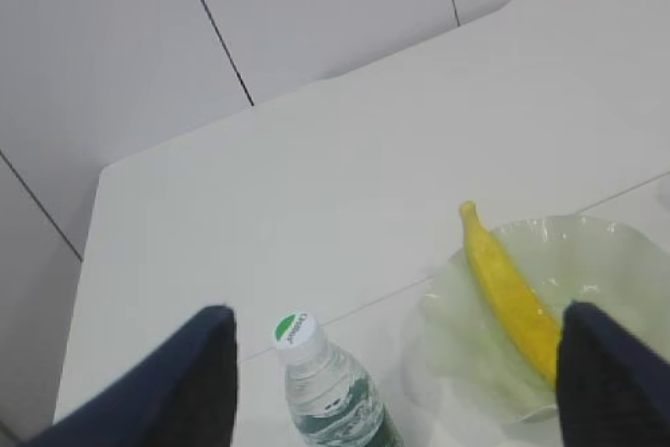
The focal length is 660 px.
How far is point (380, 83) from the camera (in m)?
1.072
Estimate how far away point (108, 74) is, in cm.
105.2
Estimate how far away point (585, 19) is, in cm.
103.5
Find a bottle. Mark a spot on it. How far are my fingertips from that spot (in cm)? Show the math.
Where the fingertips would meet: pixel (396, 352), depth ~ 12.0 cm
Bottle: pixel (339, 414), depth ~ 42.6 cm
Ahead = object depth - fingertip depth = 42.6 - 12.0 = 30.6 cm
Right of the fingertips ~ -3.1 cm
Down from the fingertips ~ 12.0 cm
Straight-line distance = sqrt(ahead**2 + right**2 + down**2) = sqrt(30.6**2 + (-3.1)**2 + 12.0**2) = 33.0 cm
